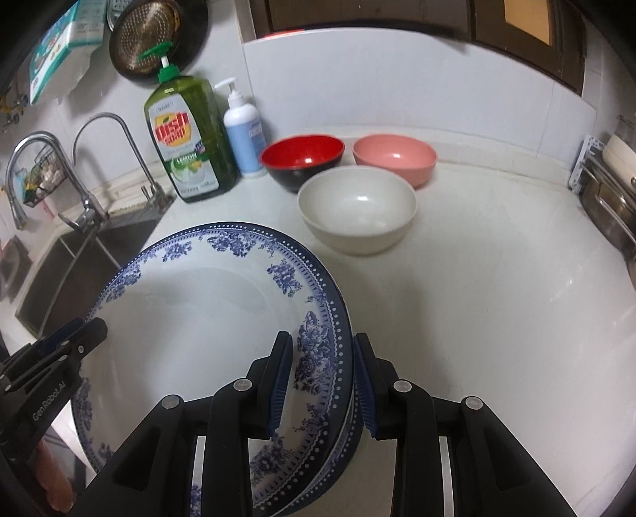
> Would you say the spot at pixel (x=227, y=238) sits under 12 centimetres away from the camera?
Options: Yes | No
No
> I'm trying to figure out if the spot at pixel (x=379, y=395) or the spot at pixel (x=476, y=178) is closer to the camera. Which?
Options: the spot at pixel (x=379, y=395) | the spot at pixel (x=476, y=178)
the spot at pixel (x=379, y=395)
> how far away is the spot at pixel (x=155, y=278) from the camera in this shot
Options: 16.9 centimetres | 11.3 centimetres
16.9 centimetres
